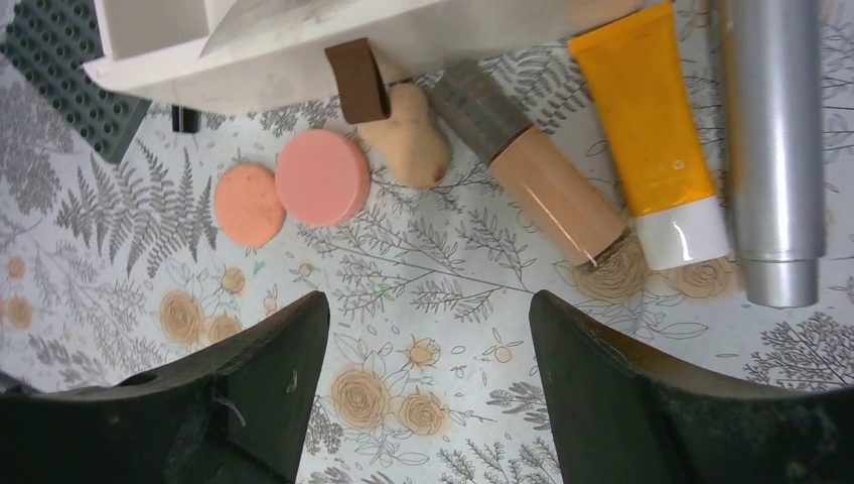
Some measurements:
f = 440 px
> What direction, left or right, puts the gripper in line with the silver-grey tube at (769,27)?
right
> How far should the end effector advance along its axis to be level with the silver-grey tube at (769,27)? Roughly is fine.
0.09 m
